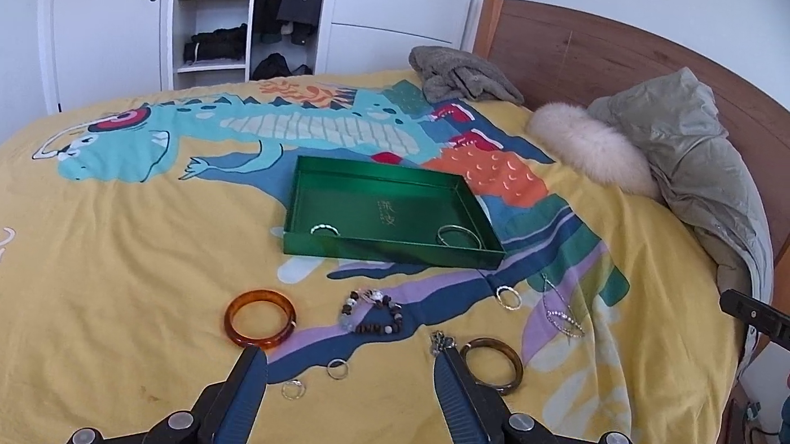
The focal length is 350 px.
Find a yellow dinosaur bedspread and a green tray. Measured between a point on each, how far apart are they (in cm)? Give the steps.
Yellow dinosaur bedspread: pixel (65, 295), depth ≈ 31.9 cm
Green tray: pixel (387, 211), depth ≈ 53.5 cm
Difference across the image ≈ 42.6 cm
Depth difference = 53.5 − 31.9 = 21.6 cm
Distance = √(difference across the image² + depth difference²) = √(42.6² + 21.6²) = 47.8 cm
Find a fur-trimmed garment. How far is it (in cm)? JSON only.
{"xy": [595, 148], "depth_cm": 53.2}
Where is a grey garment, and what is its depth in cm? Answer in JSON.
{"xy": [450, 74], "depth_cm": 88.6}
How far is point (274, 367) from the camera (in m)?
0.320
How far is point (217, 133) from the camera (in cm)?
68.6
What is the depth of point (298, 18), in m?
1.307
